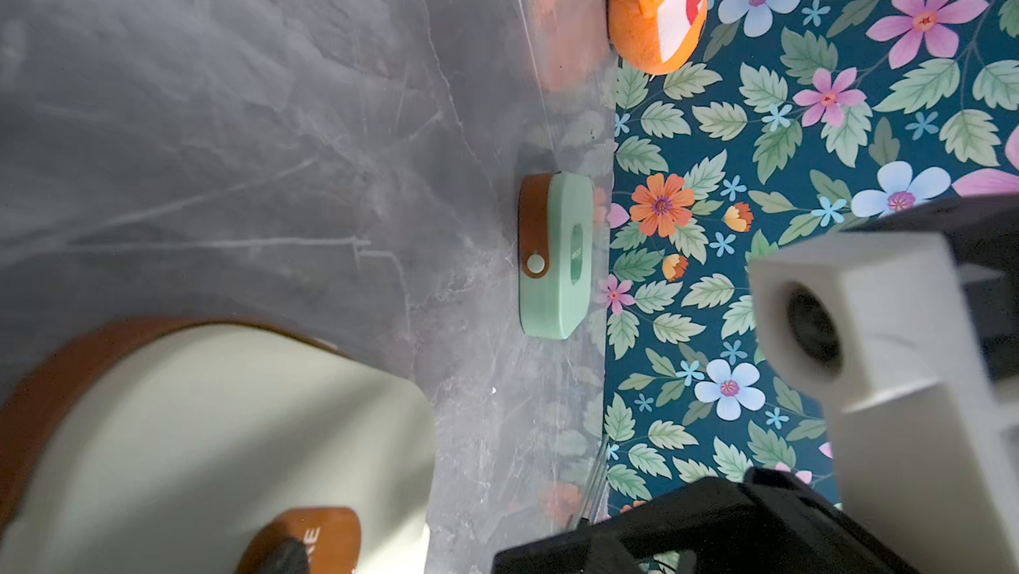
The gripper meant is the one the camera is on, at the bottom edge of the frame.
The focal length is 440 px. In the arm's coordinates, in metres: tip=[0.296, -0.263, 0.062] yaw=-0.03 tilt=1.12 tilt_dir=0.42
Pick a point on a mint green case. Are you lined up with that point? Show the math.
Mint green case: pixel (552, 297)
Going straight down, the gripper lands at: (360, 526)
Offset right in the picture ≈ 0.179 m
Offset up in the picture ≈ 0.045 m
Picture right, in the arm's axes = (cos(yaw), sin(yaw)) = (cos(-0.03), sin(-0.03)) = (1.000, -0.030)
Picture up, in the arm's axes = (-sin(yaw), cos(yaw)) = (0.030, 1.000)
Move = offset right · picture right + offset up · picture up = 0.179 · (1.000, -0.030) + 0.045 · (0.030, 1.000) = (0.180, 0.040) m
Goal = tip + move = (0.296, -0.263) + (0.180, 0.040) = (0.476, -0.223) m
Length of the move = √(0.180² + 0.040²) = 0.184 m
Lined up (within 0.02 m)? 0.184 ≥ 0.02, so no
